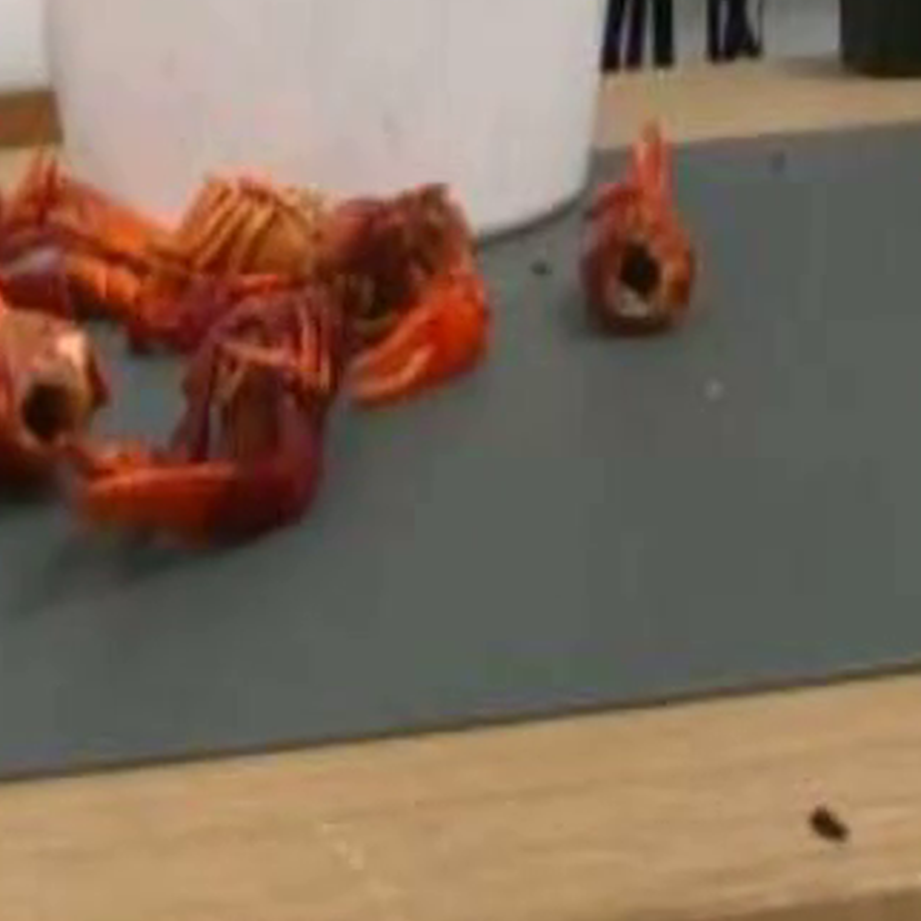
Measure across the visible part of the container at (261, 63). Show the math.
Physical size: about 18.1 cm
Edge pixels: (52, 78), (600, 39)
Size in the image = sqrt((600 - 52)^2 + (78 - 39)^2) = 549 px
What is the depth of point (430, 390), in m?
0.338
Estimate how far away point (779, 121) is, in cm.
63.6
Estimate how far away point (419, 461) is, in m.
0.299
